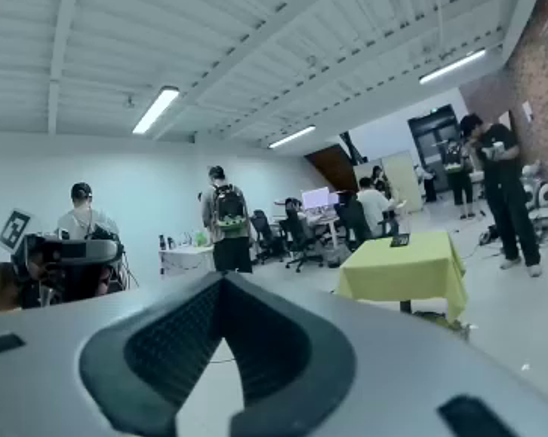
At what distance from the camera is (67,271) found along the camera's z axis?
23.3cm

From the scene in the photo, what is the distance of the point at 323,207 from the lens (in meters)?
4.704

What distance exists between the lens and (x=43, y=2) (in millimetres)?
637

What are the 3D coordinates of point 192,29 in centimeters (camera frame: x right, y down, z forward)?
(-71.0, -179.5, 159.7)

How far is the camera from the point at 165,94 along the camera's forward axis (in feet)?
6.269

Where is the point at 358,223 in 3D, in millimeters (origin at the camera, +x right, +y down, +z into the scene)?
(1104, 89, 3050)

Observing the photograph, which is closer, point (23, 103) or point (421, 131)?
point (23, 103)

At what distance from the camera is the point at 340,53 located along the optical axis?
8.622 feet

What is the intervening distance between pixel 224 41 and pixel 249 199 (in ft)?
11.662

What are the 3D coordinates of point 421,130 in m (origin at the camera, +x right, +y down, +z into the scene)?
(5.793, -3.032, 7.894)

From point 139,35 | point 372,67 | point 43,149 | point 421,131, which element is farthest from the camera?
point 421,131

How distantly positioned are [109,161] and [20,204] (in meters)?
1.502

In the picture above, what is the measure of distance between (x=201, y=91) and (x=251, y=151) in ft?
9.616

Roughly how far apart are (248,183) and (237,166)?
1.508ft

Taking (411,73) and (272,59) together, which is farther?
(411,73)

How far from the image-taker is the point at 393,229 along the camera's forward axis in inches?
128.60

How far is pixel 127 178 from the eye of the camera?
10.326ft

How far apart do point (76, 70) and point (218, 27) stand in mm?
1659

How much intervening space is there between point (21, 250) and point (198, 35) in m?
2.432

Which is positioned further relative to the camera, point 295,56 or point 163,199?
point 163,199

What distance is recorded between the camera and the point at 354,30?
2.177 meters

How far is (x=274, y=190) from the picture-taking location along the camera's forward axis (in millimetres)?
5818

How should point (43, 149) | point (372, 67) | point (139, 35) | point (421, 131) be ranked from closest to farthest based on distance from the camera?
1. point (139, 35)
2. point (43, 149)
3. point (372, 67)
4. point (421, 131)
